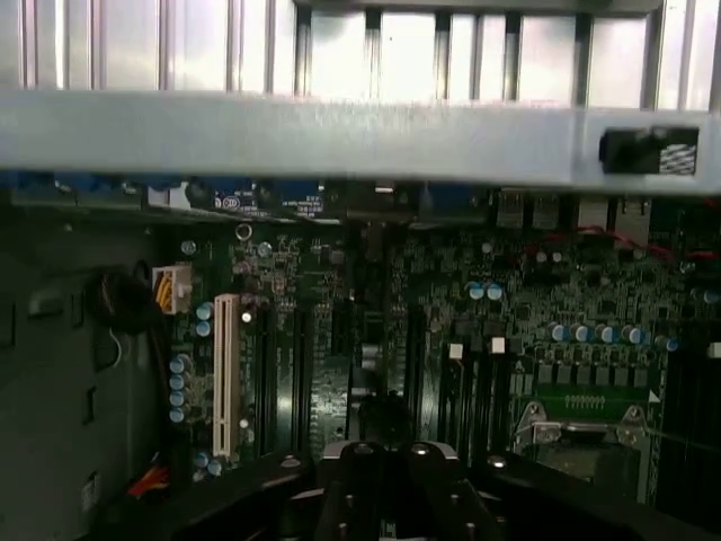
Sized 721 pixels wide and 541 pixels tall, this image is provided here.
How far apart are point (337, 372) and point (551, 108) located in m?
0.18

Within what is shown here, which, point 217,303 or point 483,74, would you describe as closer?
point 217,303

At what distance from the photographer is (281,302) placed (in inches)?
9.50

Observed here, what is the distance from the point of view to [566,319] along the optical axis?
240 mm

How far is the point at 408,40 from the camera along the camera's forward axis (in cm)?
24.9

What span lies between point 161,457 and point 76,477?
4.9 cm

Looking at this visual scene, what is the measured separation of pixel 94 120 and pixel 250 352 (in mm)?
171

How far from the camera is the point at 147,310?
0.20 meters

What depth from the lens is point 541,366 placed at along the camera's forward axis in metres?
0.24

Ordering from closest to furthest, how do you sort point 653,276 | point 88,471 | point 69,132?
point 69,132, point 88,471, point 653,276

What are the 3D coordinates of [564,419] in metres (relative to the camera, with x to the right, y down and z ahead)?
(0.113, 0.079, 0.242)

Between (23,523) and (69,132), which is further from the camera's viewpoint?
(23,523)

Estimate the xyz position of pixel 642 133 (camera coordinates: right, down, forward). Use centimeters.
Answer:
(5.7, -2.9, 8.8)

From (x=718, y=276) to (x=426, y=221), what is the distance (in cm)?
20.4

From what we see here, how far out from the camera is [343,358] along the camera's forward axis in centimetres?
24.3

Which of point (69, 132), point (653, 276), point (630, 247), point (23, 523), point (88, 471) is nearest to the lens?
point (69, 132)

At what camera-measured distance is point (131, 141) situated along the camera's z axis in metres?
0.09

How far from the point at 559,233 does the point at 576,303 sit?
0.133 ft

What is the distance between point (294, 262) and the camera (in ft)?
0.79

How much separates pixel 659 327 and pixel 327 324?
0.18m

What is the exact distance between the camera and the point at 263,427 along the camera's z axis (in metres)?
0.24

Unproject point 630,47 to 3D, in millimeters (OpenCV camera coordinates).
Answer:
(153, -129, 248)

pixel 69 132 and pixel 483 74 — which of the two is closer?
pixel 69 132
